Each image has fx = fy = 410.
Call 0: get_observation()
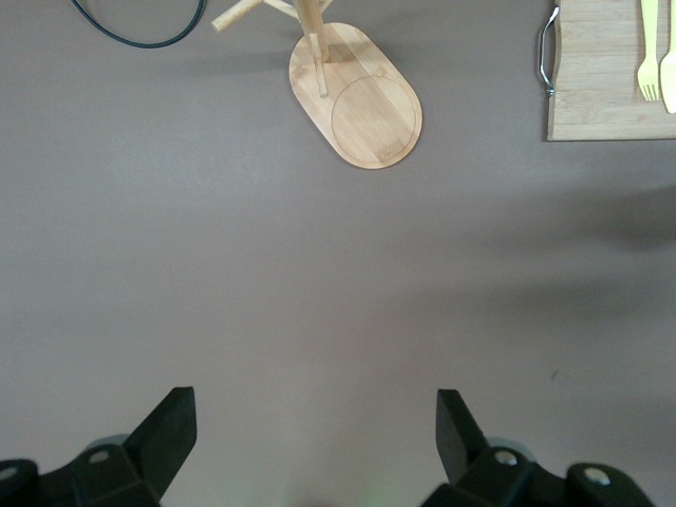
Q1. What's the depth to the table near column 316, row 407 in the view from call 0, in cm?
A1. Roughly 66.0 centimetres

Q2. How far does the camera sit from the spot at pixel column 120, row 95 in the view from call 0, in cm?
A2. Roughly 59.4 centimetres

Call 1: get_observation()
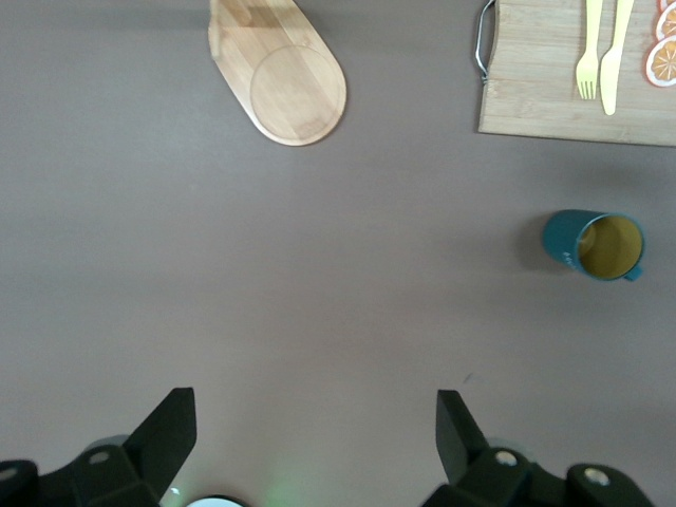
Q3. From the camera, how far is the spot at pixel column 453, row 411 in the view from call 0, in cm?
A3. Roughly 13.1 centimetres

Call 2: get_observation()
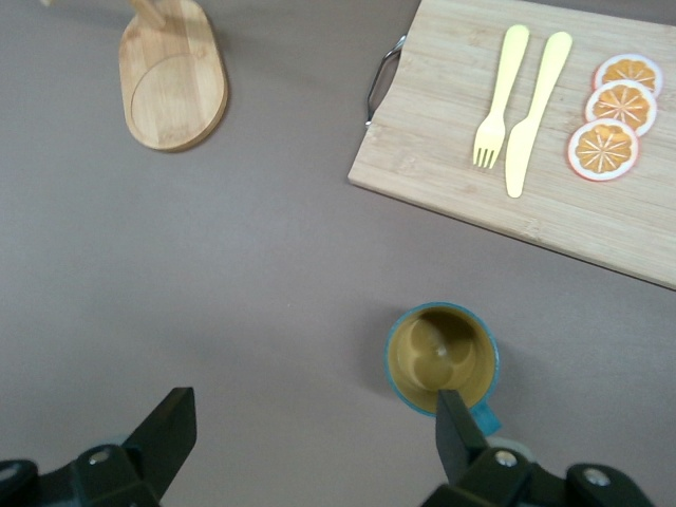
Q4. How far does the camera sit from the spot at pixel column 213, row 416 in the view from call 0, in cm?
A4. Roughly 66.8 centimetres

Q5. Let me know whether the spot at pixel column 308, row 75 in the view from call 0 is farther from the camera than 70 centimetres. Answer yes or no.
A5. No

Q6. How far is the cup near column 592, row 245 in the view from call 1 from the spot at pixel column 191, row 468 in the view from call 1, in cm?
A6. Roughly 71.0 centimetres

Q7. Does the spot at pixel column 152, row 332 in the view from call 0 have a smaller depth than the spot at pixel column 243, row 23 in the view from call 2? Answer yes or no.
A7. No

